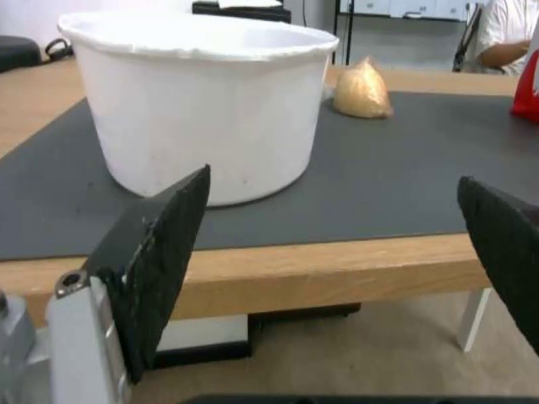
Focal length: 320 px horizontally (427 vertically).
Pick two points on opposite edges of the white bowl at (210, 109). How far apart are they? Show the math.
Actual size ≈ 18.2 cm
Opposite edges: (87, 97), (317, 120)
Size in the image = √((317 − 87)² + (120 − 97)²) = 231 px
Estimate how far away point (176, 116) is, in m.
0.22
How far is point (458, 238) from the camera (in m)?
0.26
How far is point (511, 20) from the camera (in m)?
1.98
